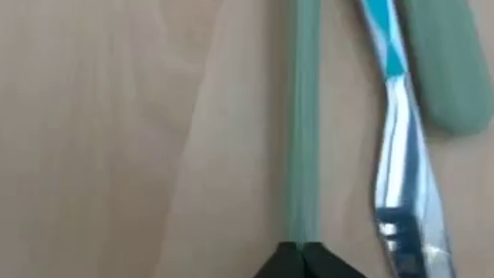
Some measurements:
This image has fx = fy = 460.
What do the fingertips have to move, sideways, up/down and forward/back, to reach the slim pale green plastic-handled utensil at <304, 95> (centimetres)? 0.3 cm right; 3.5 cm up; 2.4 cm forward
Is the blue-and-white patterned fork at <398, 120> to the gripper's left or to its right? right
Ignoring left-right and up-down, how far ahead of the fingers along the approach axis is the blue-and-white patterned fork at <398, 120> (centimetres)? 2.3 cm
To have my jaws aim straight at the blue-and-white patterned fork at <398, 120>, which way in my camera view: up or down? up
